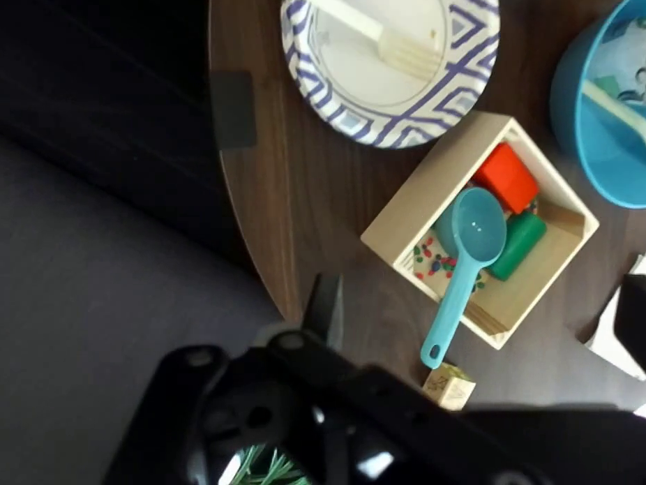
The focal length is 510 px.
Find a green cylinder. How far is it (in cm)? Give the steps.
Position in the image: (520, 246)
Endpoints: (489, 273), (536, 214)
Size in pixels = sqrt((536 - 489)^2 + (273 - 214)^2) = 75 px
Physical size: about 6.3 cm
Depth = focal length * physical size / size in pixels = 510 * 6.3 / 75 = 42.8 cm
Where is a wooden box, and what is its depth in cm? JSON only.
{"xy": [413, 202], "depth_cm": 37.4}
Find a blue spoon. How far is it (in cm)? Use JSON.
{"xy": [451, 306], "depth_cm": 37.1}
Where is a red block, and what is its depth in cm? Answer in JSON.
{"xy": [507, 178], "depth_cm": 39.7}
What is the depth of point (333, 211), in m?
0.385
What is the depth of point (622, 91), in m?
0.399
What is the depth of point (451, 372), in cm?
45.4
